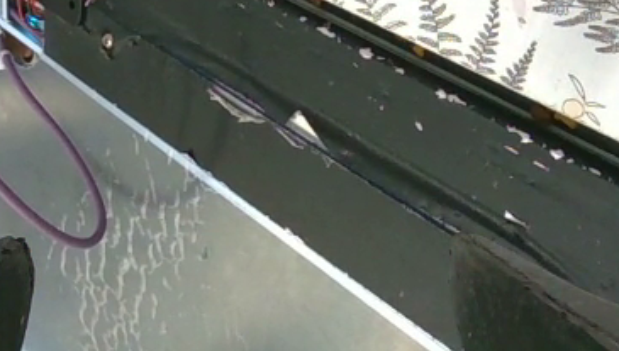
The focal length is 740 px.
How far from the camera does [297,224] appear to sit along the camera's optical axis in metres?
0.415

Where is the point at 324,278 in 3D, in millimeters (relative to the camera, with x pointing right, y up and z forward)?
(7, -58, 415)

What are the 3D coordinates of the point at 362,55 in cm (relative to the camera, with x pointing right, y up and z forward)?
(2.4, 5.8, 35.7)

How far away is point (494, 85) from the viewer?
32.3 cm

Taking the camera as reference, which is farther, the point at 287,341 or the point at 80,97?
the point at 80,97

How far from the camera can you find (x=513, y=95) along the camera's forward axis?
1.045 ft

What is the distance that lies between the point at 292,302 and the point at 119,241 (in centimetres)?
17.4

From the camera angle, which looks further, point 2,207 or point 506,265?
point 2,207

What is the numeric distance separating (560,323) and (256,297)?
367mm

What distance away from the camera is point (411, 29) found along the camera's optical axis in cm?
33.6

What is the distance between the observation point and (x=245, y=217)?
1.458 feet

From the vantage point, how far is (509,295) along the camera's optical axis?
0.120 metres

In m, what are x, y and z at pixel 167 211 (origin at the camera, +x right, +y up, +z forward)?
(-0.098, -0.024, 0.494)

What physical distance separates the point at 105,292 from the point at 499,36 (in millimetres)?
396

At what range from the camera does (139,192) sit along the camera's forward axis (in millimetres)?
510

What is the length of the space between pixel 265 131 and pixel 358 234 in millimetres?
78

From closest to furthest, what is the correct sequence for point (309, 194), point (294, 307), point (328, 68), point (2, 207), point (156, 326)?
point (328, 68), point (309, 194), point (294, 307), point (156, 326), point (2, 207)

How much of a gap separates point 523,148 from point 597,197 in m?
0.035

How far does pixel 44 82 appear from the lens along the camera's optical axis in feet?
1.815

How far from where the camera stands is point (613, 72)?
0.941 feet

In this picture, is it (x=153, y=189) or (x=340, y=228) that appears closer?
(x=340, y=228)

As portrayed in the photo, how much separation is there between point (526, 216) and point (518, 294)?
0.716ft

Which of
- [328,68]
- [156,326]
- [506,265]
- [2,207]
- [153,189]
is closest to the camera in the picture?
[506,265]
